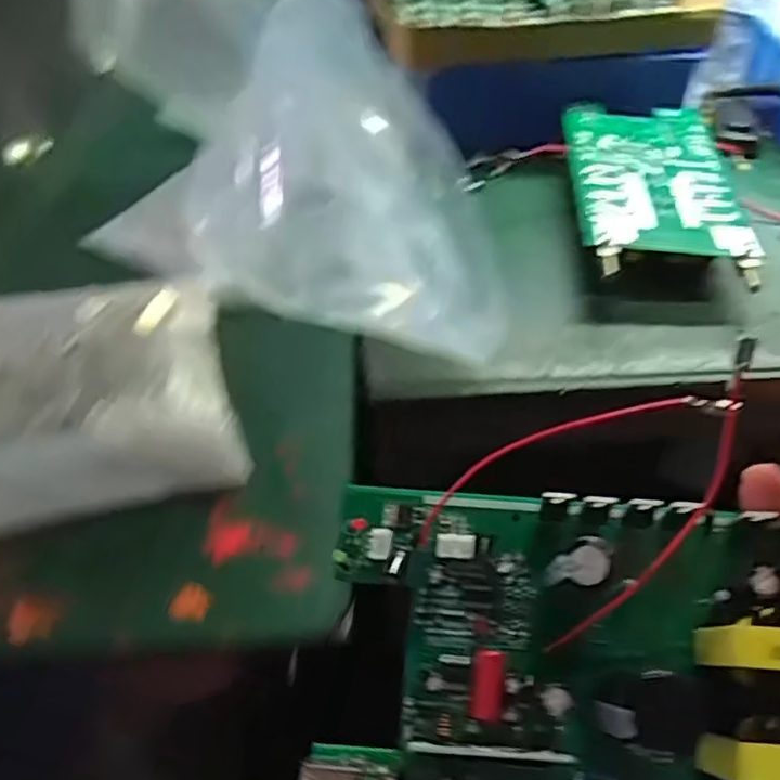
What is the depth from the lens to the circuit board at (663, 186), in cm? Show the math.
Edge pixels: (575, 212), (747, 212)
Actual size across the view ≈ 14.3 cm
Apparent size = 747 − 575 = 172 px
Focal length ≈ 690 px
Distance = focal length × actual size / apparent size = 690 × 14.3 / 172 = 57.4 cm
